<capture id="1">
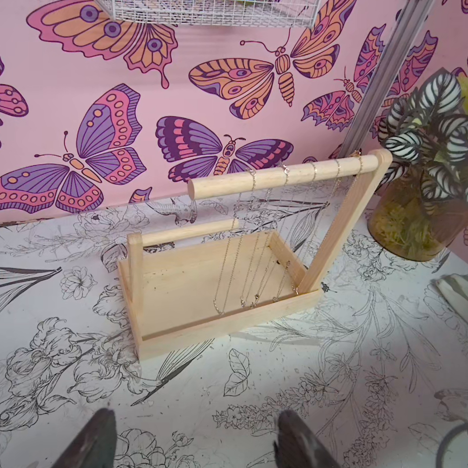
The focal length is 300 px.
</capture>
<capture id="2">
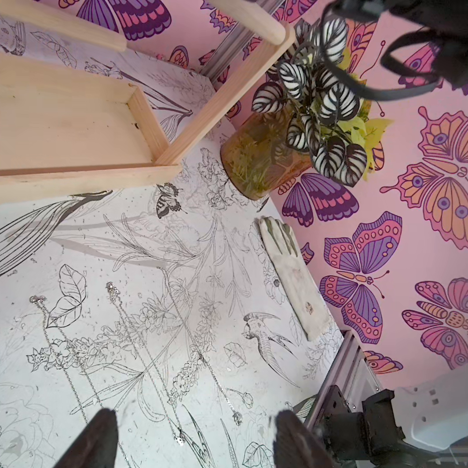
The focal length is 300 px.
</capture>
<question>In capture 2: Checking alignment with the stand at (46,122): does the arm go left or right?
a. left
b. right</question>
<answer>a</answer>
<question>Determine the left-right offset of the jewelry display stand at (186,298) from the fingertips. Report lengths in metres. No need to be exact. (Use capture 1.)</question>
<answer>0.02 m left</answer>
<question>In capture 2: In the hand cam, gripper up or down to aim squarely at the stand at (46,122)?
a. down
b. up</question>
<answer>b</answer>
